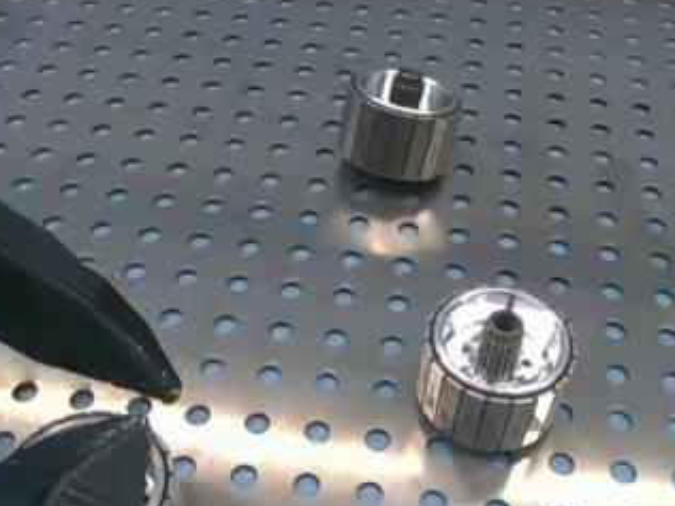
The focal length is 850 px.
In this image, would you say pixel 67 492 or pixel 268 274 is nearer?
pixel 67 492

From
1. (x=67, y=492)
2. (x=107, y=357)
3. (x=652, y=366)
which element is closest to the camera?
(x=67, y=492)

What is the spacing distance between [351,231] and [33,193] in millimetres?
104

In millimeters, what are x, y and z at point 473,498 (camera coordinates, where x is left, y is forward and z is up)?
(-34, 206, -61)

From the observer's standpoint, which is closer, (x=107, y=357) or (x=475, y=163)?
(x=107, y=357)

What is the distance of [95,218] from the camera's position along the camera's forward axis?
27.0 cm

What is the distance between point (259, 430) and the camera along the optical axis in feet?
0.717

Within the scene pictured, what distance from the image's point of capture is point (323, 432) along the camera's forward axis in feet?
0.715

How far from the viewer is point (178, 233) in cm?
26.7

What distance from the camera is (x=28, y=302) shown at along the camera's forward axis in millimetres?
179

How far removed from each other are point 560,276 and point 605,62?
0.403 ft

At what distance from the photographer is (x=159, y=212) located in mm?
273

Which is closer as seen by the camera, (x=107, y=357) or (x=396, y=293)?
(x=107, y=357)

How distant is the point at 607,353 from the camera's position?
0.792 ft

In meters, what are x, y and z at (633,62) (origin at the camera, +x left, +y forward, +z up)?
(-0.119, 0.349, 0.076)

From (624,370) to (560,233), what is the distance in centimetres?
5.6

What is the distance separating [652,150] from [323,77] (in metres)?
0.123

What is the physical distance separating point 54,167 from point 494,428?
17.0 centimetres

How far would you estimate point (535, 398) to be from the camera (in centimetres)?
20.0

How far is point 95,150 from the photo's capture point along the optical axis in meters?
0.293

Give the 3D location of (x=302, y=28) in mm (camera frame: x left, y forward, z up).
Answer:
(14, 351, 89)

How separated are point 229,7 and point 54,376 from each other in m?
0.193

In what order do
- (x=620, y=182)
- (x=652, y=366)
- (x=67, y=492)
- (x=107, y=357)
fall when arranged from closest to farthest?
(x=67, y=492) → (x=107, y=357) → (x=652, y=366) → (x=620, y=182)
